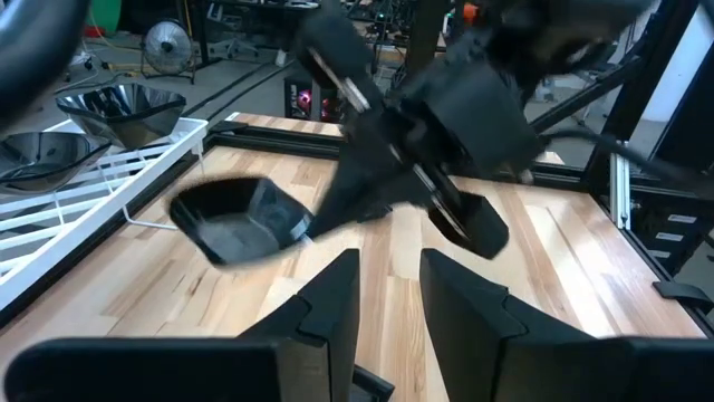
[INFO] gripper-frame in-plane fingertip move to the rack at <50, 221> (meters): left 0.24 / down 0.05
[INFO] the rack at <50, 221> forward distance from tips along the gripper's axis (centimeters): 14
